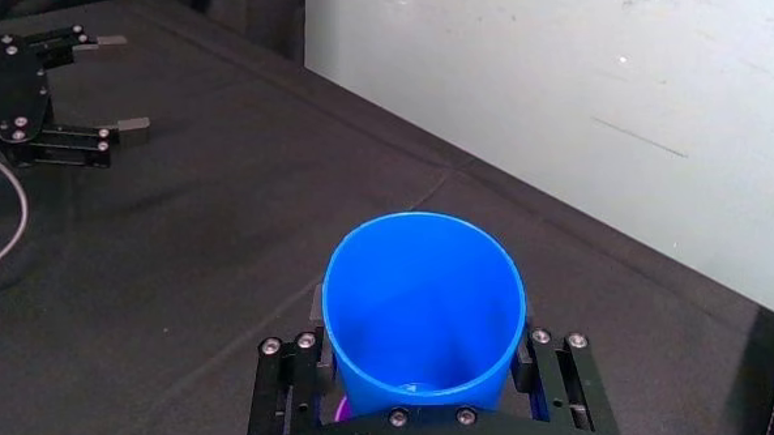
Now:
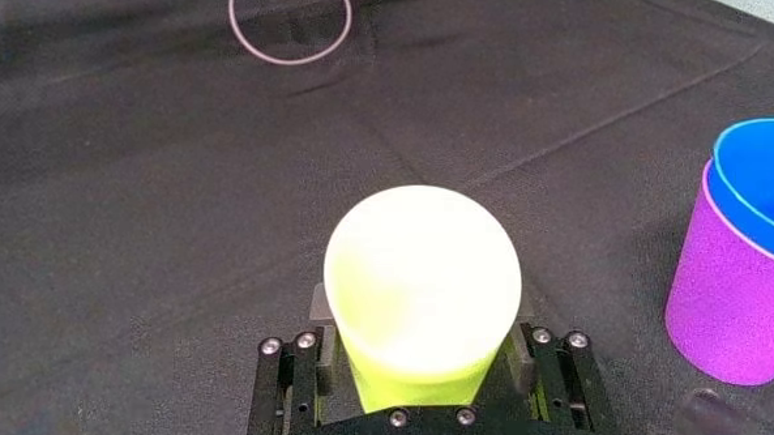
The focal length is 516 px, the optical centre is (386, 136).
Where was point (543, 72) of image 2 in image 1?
[257, 230]
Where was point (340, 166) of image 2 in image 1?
[7, 409]
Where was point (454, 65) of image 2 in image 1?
[166, 234]
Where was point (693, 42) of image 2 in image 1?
[395, 175]
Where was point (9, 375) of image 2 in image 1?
out of view
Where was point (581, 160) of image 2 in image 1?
[285, 338]
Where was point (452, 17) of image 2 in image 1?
[169, 169]
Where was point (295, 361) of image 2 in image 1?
on the gripper
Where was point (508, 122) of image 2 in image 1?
[216, 302]
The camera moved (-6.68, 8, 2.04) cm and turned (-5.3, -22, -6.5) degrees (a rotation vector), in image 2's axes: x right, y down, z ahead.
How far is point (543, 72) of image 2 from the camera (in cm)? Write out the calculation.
Same point in image 1: (257, 230)
Lens distortion: small
Corrected for the turn = (257, 230) rotated by (5.3, 22, 6.5) degrees = (451, 176)
Disparity in y = 176 - 72 = 104 px
Pixels from centre = 176 - 136 = 40 px
Depth = (focal length * move down - pixels from centre * move ahead) / disparity = (516 * 8 - 40 * 2.04) / 104 = (4128 - 81.6) / 104 = 4046.4 / 104 = 38.9 cm
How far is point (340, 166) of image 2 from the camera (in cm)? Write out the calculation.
Same point in image 1: (7, 409)
Lens distortion: small
Corrected for the turn = (7, 409) rotated by (5.3, 22, 6.5) degrees = (243, 285)
Disparity in y = 285 - 166 = 119 px
Pixels from centre = 285 - 136 = 149 px
Depth = (focal length * move down - pixels from centre * move ahead) / disparity = (516 * 8 - 149 * 2.04) / 119 = (4128 - 303.96) / 119 = 3824.04 / 119 = 32.1 cm
